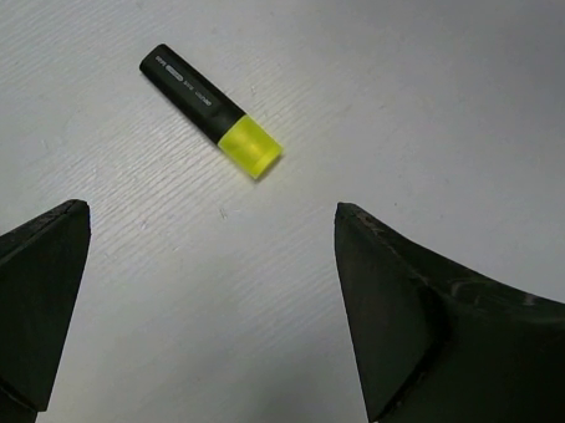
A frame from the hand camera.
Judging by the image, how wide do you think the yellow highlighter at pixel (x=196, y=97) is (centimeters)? Around 2.6 centimeters
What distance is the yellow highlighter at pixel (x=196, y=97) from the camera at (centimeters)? Around 30.5 centimeters
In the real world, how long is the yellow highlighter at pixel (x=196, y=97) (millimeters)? Around 105 millimeters
